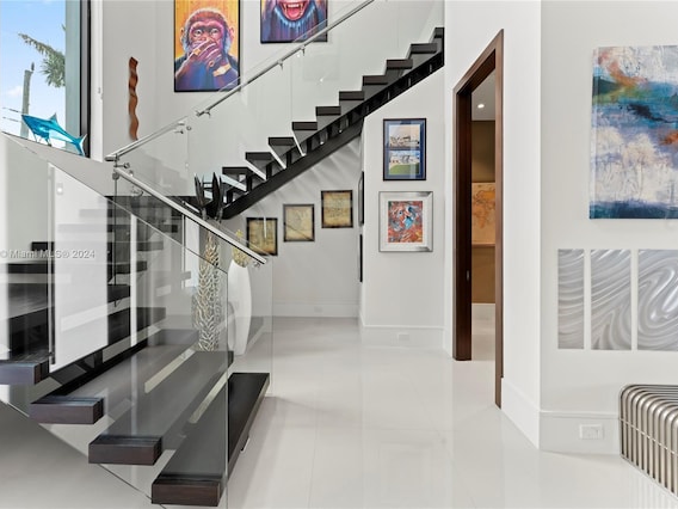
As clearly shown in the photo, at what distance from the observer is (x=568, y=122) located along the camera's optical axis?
109 inches

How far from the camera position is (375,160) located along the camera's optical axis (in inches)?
215

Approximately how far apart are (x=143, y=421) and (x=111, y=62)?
19.2ft

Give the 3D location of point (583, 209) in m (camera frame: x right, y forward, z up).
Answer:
(1.53, 2.79, 0.28)

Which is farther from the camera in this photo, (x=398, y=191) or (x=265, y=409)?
(x=398, y=191)

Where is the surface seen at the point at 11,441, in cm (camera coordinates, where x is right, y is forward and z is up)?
(-212, 274, -121)

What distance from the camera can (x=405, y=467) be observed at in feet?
8.19

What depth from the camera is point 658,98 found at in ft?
8.92

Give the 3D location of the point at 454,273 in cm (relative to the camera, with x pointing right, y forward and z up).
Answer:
(128, 490, -21)

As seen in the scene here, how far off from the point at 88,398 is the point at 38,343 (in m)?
0.51

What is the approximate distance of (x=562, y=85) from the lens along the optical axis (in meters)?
2.77

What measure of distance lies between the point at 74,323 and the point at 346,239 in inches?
209

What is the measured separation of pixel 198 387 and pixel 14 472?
4.12ft

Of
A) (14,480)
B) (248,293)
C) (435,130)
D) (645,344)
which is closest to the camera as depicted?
(14,480)

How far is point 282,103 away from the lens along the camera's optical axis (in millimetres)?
5590

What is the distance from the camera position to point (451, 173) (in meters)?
5.01

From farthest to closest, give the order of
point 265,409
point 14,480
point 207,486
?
point 265,409, point 14,480, point 207,486

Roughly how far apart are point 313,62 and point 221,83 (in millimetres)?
2725

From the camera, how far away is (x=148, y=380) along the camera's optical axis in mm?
2129

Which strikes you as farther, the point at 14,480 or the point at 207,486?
the point at 14,480

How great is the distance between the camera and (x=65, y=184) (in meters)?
2.91

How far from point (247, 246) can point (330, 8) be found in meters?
5.47

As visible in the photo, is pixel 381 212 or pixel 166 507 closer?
pixel 166 507
